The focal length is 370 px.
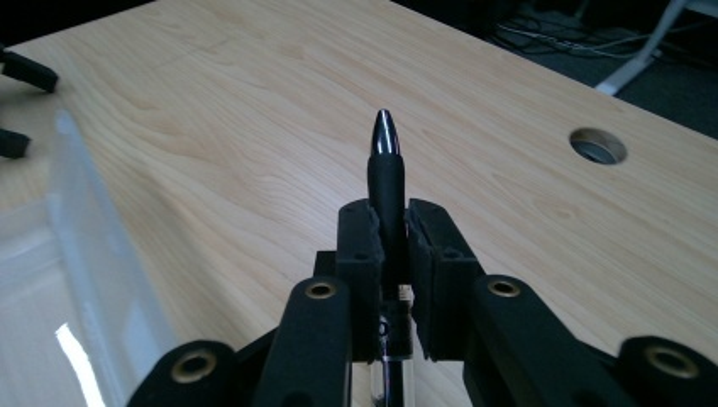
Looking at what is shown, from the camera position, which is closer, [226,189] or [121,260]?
[121,260]

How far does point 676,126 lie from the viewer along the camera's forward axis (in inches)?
13.63

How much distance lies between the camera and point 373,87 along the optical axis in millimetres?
378

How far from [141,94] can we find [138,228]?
6.80 inches

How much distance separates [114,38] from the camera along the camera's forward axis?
43.7 cm

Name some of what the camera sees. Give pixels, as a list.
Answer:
- pen [385, 182]

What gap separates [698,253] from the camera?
10.25 inches

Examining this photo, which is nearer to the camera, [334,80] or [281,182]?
[281,182]

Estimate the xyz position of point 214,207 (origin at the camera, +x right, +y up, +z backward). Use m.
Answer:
(-0.110, -0.003, -0.281)

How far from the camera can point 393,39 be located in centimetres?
43.9

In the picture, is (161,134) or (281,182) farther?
(161,134)

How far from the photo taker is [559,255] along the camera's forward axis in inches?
10.18

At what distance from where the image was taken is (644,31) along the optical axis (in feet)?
5.629

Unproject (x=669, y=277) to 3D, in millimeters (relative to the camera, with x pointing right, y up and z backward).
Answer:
(212, -50, -249)

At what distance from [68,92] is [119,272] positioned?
24.0cm

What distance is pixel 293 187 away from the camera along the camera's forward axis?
11.61 inches

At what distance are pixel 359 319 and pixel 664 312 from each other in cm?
25.7

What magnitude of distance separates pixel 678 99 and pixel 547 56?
1.705 ft
